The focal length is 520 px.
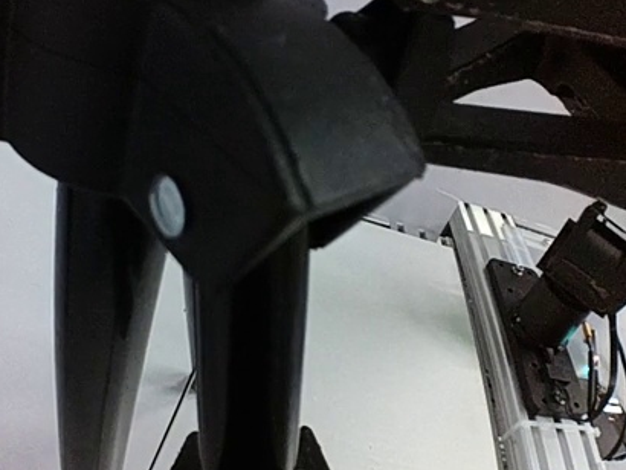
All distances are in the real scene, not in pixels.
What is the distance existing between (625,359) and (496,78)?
0.532 meters

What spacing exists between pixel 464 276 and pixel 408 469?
0.845ft

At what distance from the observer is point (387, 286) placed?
505 mm

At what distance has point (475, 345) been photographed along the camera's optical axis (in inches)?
19.04

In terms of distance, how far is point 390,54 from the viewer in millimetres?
66

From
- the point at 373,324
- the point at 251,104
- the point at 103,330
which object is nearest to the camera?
the point at 251,104

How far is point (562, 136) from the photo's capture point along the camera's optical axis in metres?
0.086

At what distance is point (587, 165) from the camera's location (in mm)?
85

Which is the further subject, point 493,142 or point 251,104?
point 493,142

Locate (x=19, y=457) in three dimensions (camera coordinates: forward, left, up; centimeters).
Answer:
(26.1, 17.1, -13.9)

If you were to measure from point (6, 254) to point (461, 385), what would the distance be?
1.306ft

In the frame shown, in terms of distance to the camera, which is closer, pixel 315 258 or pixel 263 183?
pixel 263 183

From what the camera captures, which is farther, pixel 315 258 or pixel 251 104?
pixel 315 258

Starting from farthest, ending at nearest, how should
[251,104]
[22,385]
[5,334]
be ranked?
[5,334] → [22,385] → [251,104]

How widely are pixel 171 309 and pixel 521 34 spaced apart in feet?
1.124

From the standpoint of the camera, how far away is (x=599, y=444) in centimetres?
40.8

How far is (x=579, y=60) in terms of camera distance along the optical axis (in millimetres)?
102

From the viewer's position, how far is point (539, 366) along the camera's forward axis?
44.6cm

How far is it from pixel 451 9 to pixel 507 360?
45.1 centimetres

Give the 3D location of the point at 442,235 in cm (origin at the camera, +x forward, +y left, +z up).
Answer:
(62.6, -15.7, -0.2)

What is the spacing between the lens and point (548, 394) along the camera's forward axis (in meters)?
0.425

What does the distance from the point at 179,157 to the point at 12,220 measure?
428 millimetres

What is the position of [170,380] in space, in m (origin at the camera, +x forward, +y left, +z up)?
(0.346, 0.097, -0.103)
